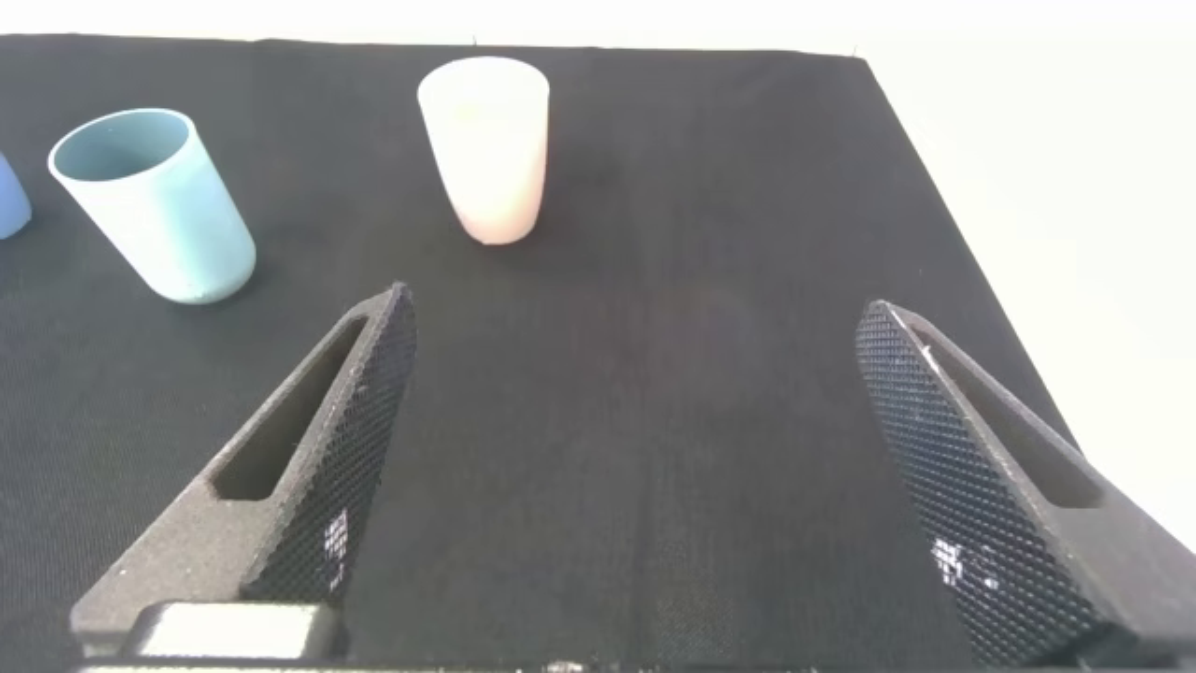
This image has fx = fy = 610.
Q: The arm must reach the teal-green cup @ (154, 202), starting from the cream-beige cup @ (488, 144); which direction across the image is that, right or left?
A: Left
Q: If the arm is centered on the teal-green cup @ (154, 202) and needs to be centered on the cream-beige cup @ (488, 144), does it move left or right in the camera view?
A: Right
